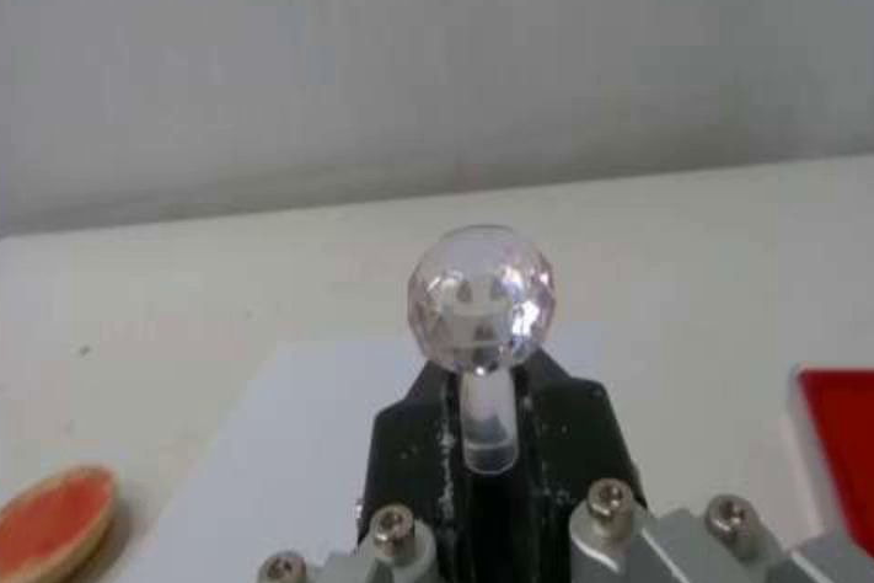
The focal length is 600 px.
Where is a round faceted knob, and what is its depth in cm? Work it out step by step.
Location: (480, 287)
Opposite edges: (408, 300), (553, 300)
Apparent span = 553 - 408 = 145 px
True span ≈ 2.7 cm
Depth = focal length · true span / apparent span = 600 · 2.7 / 145 = 11.2 cm
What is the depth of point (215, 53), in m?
0.59
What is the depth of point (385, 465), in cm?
10.4
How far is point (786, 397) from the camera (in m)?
0.29
